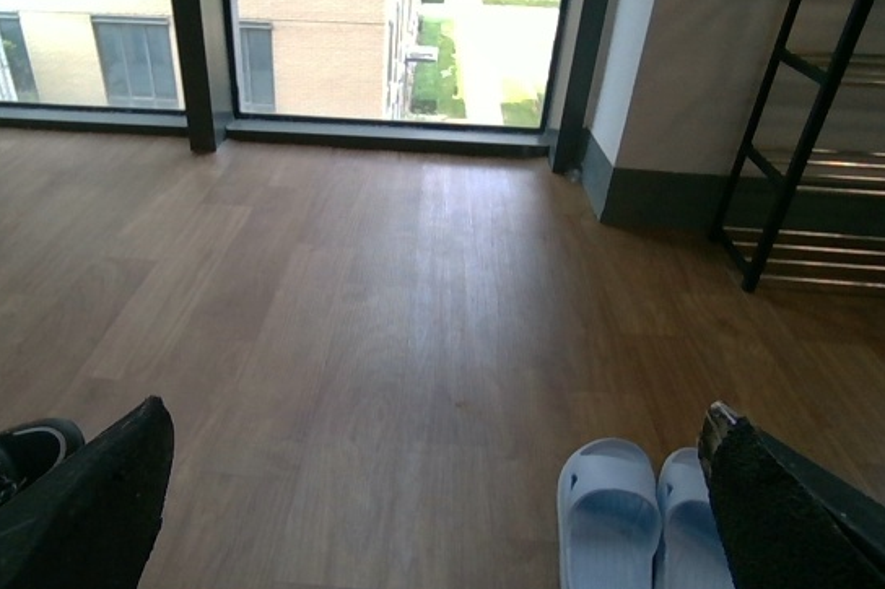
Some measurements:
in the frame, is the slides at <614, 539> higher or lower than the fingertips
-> lower
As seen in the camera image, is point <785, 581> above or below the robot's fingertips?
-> below
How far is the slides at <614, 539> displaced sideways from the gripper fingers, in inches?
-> right 0.4 inches
